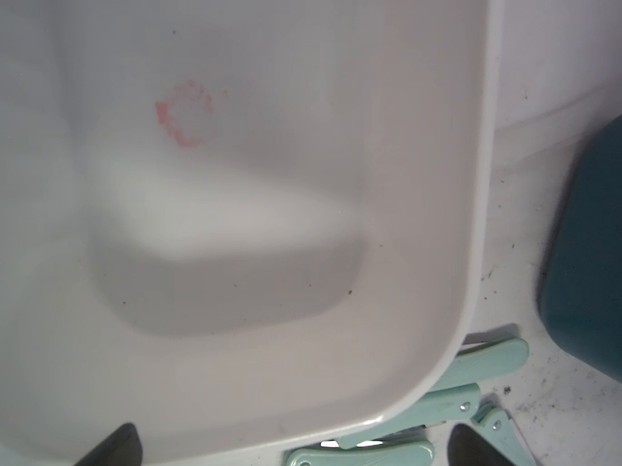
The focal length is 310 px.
Query: What translation, sideways and vertical only, points the jaws at the white tub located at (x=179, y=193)?
Result: Left by 0.05 meters, then up by 0.05 meters
Query: Forward distance along the tool axis, fingertips to the white tub?
Result: 0.08 meters
